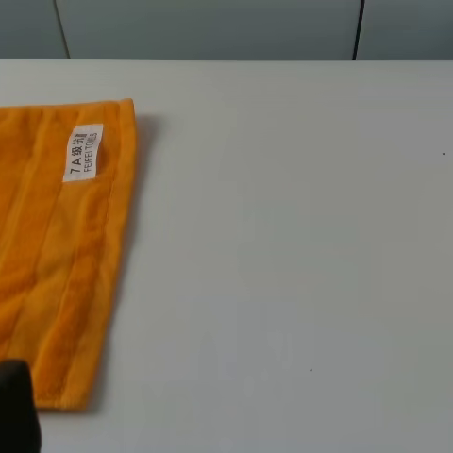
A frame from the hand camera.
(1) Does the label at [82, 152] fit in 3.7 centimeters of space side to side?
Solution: yes
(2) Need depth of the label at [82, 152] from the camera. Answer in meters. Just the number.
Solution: 0.511
